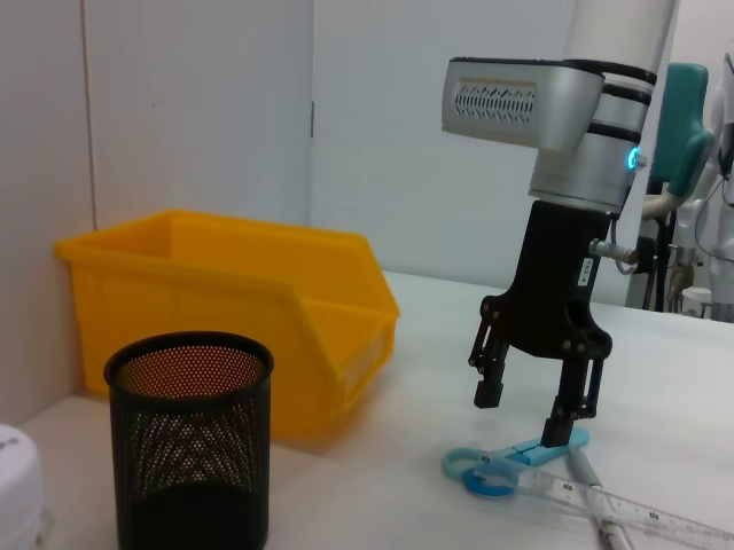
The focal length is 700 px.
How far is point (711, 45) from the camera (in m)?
2.079
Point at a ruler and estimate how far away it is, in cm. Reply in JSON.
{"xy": [600, 504], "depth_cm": 41.6}
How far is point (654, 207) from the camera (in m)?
1.578
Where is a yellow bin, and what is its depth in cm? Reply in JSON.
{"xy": [192, 274], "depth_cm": 46.0}
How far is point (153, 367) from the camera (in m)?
0.384
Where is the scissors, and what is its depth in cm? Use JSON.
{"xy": [470, 466], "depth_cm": 46.1}
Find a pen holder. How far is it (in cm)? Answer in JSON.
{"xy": [220, 407], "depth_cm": 32.5}
